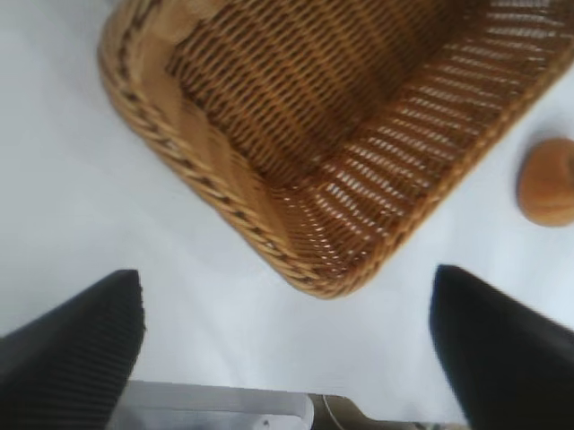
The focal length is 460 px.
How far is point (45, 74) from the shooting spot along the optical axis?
0.255 metres

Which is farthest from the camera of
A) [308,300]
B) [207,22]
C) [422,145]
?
[308,300]

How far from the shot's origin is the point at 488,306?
0.313 ft

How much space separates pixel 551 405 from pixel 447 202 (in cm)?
36.2

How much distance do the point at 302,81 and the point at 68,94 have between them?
0.462 ft

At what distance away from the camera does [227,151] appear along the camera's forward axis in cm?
28.6

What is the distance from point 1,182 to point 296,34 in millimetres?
194

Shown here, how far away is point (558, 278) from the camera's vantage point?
529 mm

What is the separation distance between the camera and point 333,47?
1.016 feet

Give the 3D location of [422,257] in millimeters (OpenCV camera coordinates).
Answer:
(120, 50, 428)

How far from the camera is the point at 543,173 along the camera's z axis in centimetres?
43.2

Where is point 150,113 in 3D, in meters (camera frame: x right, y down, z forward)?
(-0.059, -0.037, 0.193)

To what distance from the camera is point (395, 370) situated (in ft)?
1.515

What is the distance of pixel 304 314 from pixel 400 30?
0.232 m

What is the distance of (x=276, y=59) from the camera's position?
11.56 inches

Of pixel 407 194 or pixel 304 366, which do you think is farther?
pixel 304 366

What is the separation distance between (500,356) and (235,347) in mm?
300

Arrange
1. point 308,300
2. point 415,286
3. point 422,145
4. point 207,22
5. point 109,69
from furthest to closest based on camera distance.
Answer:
point 415,286 > point 308,300 > point 422,145 > point 207,22 > point 109,69

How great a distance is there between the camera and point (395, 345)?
1.474 feet

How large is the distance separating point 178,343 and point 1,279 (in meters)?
0.125

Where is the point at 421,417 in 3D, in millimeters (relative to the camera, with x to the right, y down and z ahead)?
(140, 233, 506)

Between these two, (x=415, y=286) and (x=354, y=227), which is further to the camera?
(x=415, y=286)
